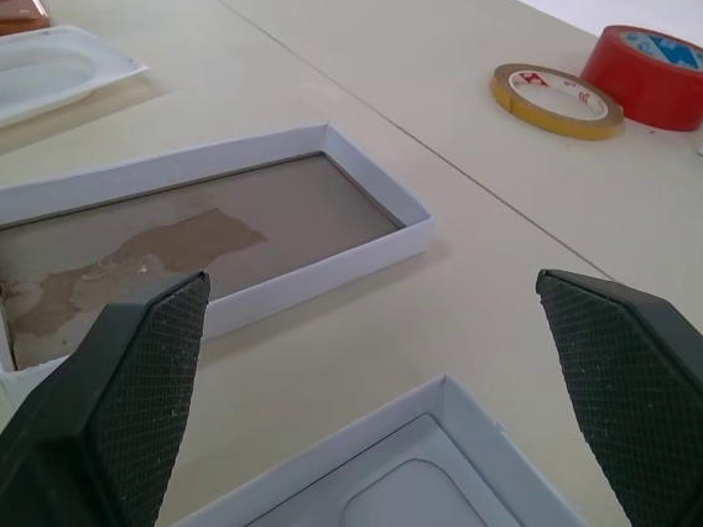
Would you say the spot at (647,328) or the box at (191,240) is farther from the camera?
the box at (191,240)
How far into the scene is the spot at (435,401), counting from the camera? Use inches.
6.8 in
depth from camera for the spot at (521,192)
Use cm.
29.4 cm
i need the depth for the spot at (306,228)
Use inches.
9.4 in
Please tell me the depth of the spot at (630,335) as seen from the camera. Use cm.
7.4 cm
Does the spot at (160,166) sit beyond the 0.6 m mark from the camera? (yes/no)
no
